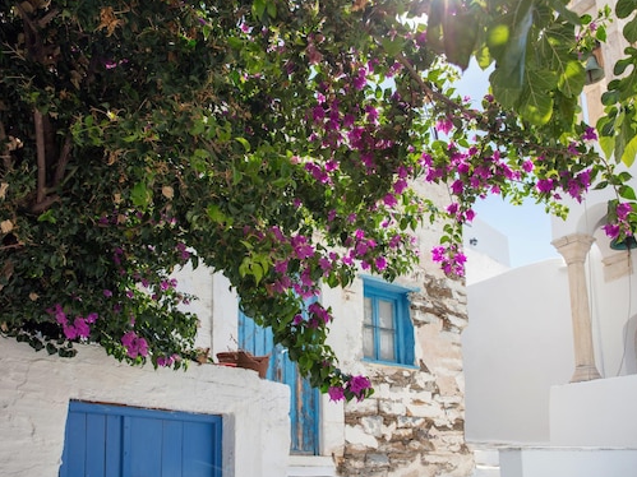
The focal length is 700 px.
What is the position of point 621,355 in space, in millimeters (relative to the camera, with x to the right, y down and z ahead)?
(4354, 1681, 10126)

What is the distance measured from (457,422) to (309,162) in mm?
4885

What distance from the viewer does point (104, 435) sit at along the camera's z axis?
12.2ft

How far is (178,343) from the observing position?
4030 millimetres

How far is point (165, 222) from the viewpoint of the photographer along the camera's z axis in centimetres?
308

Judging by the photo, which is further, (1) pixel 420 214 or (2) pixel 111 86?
(1) pixel 420 214

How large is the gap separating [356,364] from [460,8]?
5417mm

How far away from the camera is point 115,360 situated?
3722mm

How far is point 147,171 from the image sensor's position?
2.31 m

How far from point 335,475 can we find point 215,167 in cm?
436

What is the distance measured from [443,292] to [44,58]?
19.1 feet

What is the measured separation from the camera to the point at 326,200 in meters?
3.33

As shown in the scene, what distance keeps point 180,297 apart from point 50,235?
1482 mm

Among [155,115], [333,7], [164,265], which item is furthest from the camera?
[164,265]

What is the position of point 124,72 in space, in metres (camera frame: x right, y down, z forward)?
(-0.74, -0.63, 2.68)

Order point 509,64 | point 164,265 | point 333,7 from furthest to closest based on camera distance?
1. point 164,265
2. point 333,7
3. point 509,64

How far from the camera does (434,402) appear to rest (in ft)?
23.8

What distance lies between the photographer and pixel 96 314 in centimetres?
322

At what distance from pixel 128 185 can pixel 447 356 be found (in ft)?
18.0

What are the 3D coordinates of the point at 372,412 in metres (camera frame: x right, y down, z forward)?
(0.50, 1.61, 6.50)

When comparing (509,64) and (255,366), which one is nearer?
(509,64)

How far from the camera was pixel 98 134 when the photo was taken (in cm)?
222

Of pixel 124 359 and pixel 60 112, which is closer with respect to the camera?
pixel 60 112
